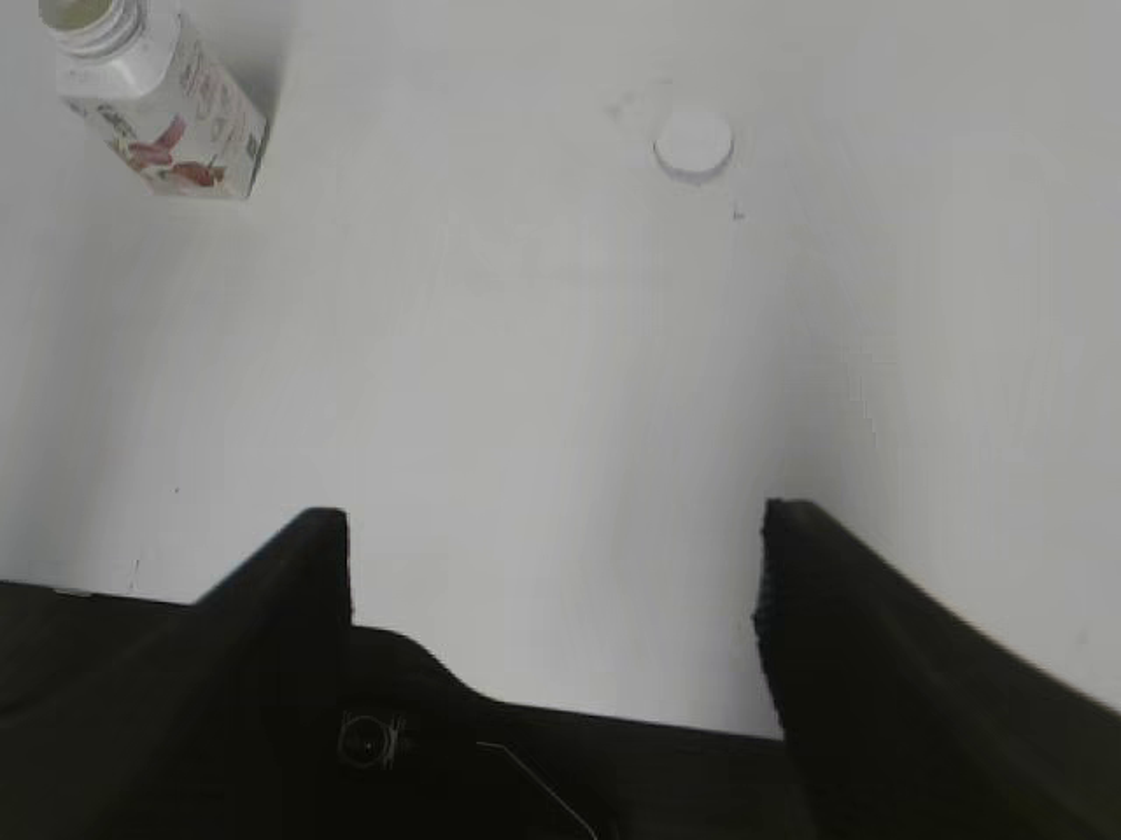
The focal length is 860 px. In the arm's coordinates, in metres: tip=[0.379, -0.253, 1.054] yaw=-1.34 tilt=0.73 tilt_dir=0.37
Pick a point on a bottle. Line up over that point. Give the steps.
Bottle: pixel (142, 79)
Spot straight below the gripper: (626, 622)
Gap right in the picture ≈ -0.210 m
Gap up in the picture ≈ 0.243 m
Picture right, in the arm's axes = (cos(yaw), sin(yaw)) = (cos(-1.34), sin(-1.34)) = (0.229, -0.973)
Picture up, in the arm's axes = (-sin(yaw), cos(yaw)) = (0.973, 0.229)
Move = gap right * picture right + gap up * picture up = -0.210 * (0.229, -0.973) + 0.243 * (0.973, 0.229) = (0.188, 0.260) m
Target = tip + move = (0.379, -0.253) + (0.188, 0.260) = (0.567, 0.007) m
Length of the move = sqrt(0.188^2 + 0.260^2) = 0.321 m
Lined up to begin with (within 0.02 m)? 0.321 >= 0.02, so no
